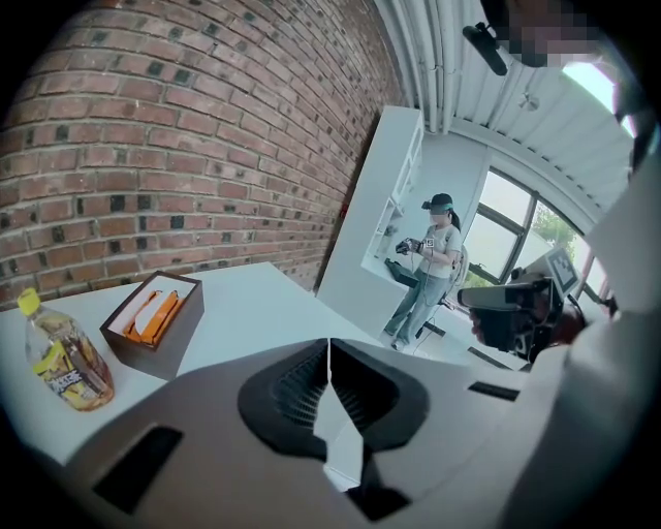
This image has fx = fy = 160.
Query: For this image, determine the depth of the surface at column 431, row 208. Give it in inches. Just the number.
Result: 45.1
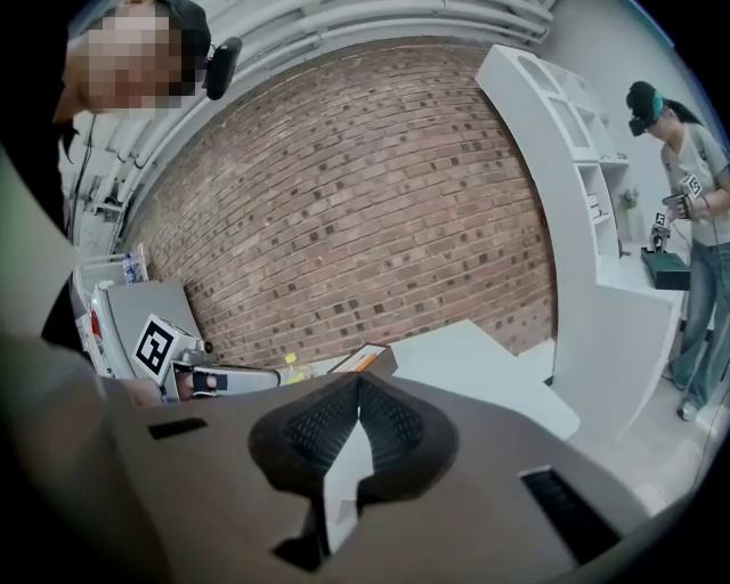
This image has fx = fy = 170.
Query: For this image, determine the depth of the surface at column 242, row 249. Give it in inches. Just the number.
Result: 31.3
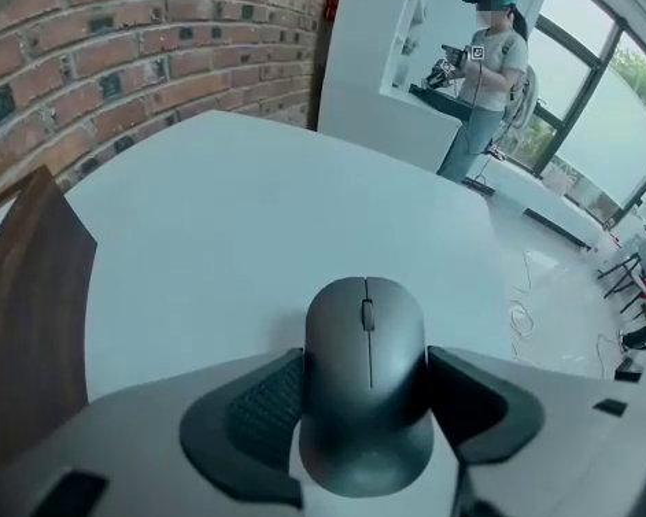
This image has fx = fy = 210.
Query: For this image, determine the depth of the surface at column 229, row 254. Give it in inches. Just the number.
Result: 7.0
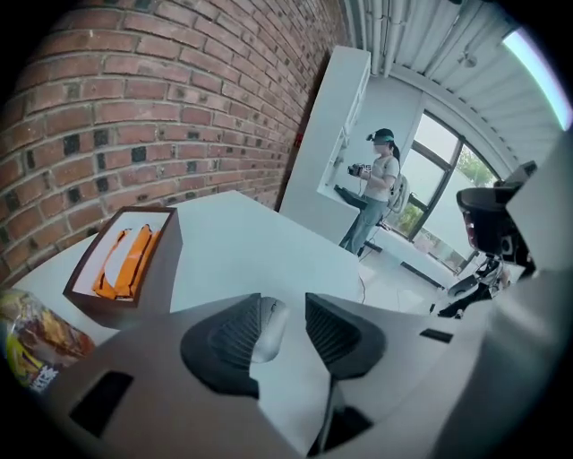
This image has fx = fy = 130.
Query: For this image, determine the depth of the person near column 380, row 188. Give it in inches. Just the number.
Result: 42.5
